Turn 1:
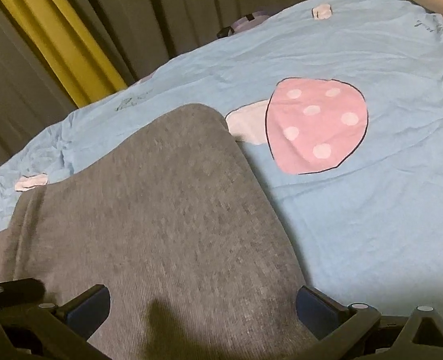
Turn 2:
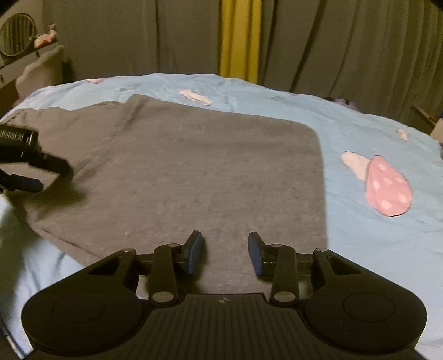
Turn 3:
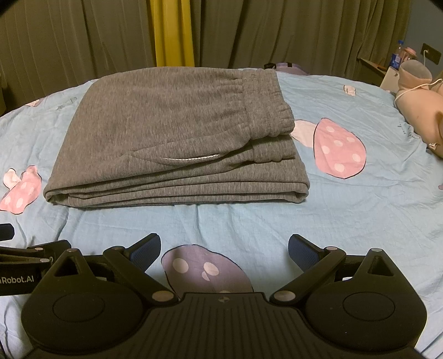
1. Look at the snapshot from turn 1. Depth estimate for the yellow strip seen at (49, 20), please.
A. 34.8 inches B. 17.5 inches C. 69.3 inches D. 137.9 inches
A.
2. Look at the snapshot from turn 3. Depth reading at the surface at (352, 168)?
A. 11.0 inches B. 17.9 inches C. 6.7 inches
A.
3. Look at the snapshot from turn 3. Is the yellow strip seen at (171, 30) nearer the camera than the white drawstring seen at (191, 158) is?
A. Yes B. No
B.
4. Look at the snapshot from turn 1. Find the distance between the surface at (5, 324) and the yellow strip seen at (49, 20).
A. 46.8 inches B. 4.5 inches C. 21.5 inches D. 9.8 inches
A.
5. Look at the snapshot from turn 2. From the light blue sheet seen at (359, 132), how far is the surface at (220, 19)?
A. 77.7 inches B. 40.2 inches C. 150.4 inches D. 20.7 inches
B.
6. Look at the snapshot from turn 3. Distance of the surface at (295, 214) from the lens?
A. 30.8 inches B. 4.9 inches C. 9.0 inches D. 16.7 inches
C.
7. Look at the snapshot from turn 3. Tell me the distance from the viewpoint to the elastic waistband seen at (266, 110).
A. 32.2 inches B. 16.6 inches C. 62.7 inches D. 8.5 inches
D.
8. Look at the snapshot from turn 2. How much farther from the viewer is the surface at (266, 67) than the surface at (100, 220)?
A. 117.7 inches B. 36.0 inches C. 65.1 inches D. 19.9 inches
B.
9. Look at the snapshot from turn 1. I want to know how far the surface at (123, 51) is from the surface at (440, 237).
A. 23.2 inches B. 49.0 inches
B.
